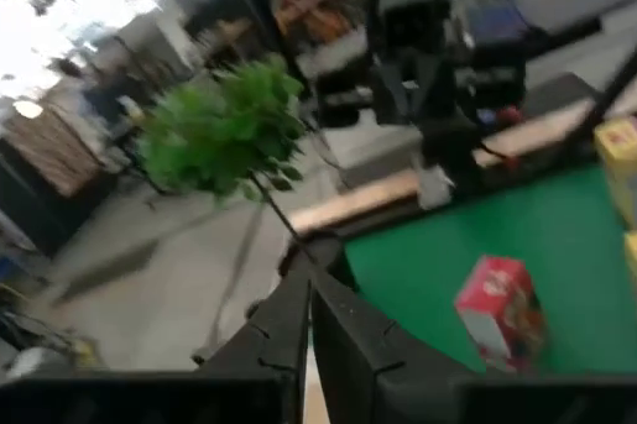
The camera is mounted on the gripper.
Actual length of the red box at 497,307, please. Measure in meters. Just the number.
0.122
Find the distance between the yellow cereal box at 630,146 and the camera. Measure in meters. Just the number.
0.433
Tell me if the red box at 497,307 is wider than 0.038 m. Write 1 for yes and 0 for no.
1
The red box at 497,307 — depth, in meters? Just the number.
0.380
